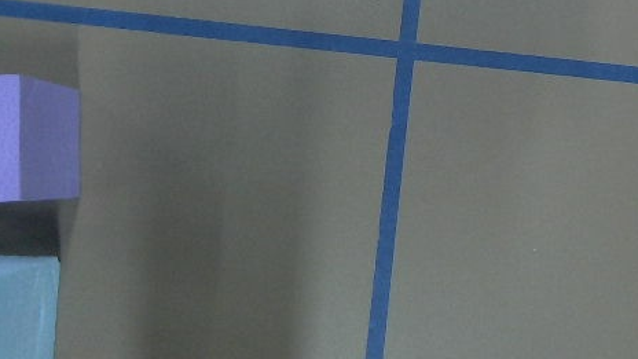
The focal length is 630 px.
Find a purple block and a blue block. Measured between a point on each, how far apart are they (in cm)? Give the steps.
Purple block: at (21, 135), depth ≈ 30.4 cm
Blue block: at (11, 328), depth ≈ 31.3 cm
Offset across the image ≈ 9.6 cm
Depth offset = 31.3 - 30.4 = 0.9 cm
Distance = sqrt(offset across the image^2 + depth offset^2) = sqrt(9.6^2 + 0.9^2) = 9.6 cm
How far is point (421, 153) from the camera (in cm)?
37.3
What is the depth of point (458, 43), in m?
0.377
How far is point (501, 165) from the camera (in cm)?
37.5
